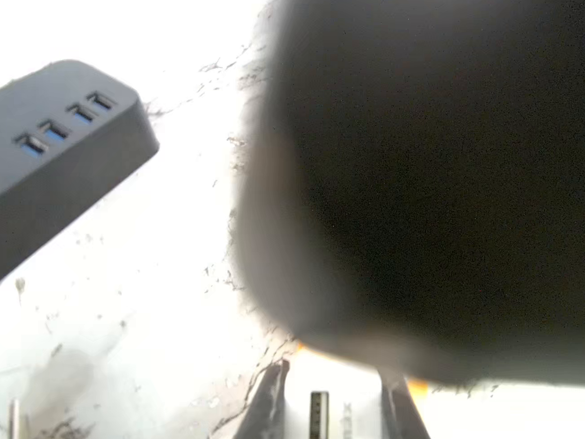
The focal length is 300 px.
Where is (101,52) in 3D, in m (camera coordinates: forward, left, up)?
(0.192, 0.113, 0.094)

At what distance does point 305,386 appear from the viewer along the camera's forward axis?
0.267 feet

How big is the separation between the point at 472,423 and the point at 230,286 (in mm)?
121

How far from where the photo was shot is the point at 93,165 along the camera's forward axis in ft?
0.47

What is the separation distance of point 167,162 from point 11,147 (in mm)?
58

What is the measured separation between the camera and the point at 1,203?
121 mm

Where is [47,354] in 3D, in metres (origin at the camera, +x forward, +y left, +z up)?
(0.155, 0.110, -0.057)

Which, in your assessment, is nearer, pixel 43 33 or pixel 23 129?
pixel 23 129

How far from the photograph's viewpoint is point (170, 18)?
0.633 ft

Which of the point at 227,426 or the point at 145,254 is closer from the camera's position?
the point at 227,426

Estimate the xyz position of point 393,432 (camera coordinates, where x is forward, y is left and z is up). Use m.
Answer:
(0.066, -0.022, -0.043)

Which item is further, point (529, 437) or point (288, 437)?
point (529, 437)

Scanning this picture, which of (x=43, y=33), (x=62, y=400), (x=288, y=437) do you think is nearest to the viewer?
(x=288, y=437)

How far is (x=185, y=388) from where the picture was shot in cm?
14.4

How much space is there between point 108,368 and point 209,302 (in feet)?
0.17

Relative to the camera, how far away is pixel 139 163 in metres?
0.17

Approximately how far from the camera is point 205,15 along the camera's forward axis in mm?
191

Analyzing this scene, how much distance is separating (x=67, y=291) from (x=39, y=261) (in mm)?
21

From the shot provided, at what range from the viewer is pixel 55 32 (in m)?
0.20

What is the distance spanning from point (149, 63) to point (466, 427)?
239 mm

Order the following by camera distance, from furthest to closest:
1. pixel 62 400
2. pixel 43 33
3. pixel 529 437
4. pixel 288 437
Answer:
pixel 43 33 > pixel 62 400 > pixel 529 437 > pixel 288 437

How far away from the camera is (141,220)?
164mm

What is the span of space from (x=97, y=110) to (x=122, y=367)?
0.11 m
